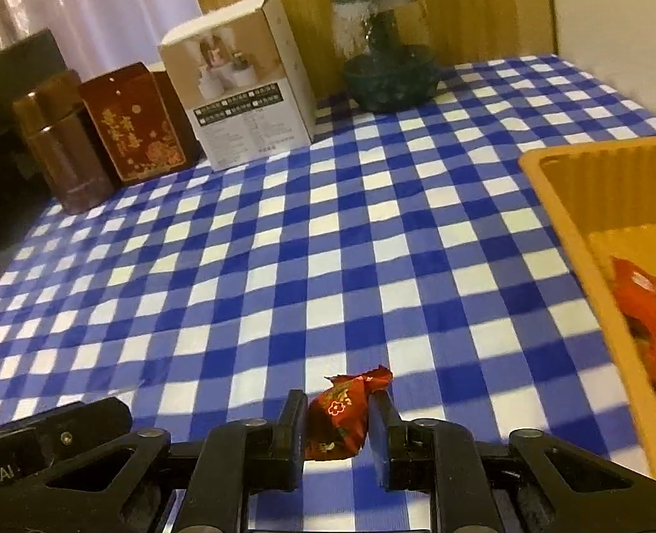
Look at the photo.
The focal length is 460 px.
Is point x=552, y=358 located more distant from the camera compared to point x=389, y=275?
no
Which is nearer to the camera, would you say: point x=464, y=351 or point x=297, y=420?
point x=297, y=420
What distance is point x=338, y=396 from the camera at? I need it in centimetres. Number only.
13.8
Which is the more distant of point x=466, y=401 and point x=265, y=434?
point x=466, y=401
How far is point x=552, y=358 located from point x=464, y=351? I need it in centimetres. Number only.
5.5
